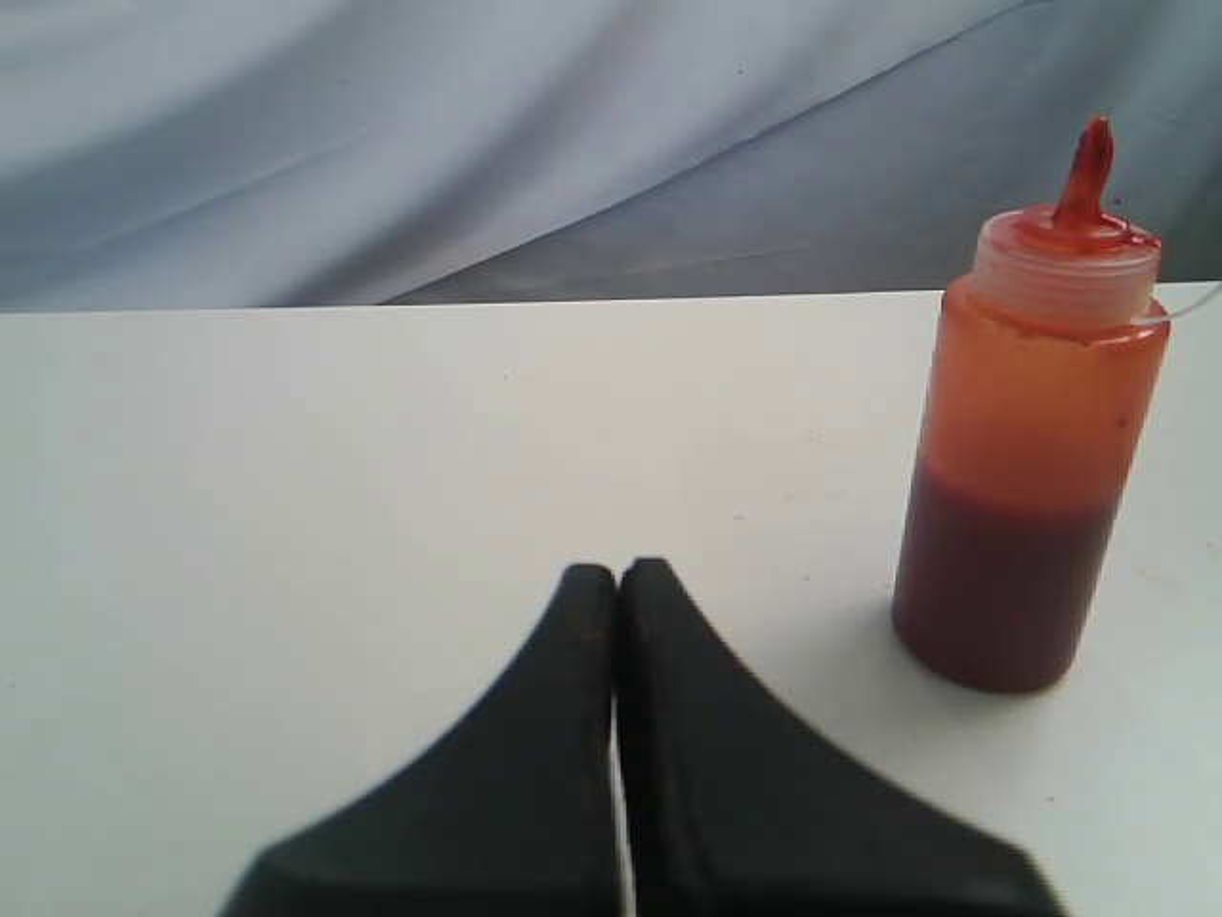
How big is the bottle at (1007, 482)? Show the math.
Actual span ≈ 20.5 cm
Edges: (950, 679), (1110, 133)
Span in pixels = √((1110 − 950)² + (679 − 133)²) = 569 px
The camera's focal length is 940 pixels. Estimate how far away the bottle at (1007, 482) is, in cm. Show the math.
Depth = focal length × actual span ÷ span in pixels = 940 × 20.5 ÷ 569 = 33.9 cm
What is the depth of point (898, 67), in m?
1.079
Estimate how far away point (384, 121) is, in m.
1.062
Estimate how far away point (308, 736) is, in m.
0.355
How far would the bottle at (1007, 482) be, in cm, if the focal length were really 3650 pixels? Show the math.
Depth = focal length × actual span ÷ span in pixels = 3650 × 20.5 ÷ 569 = 131.5 cm
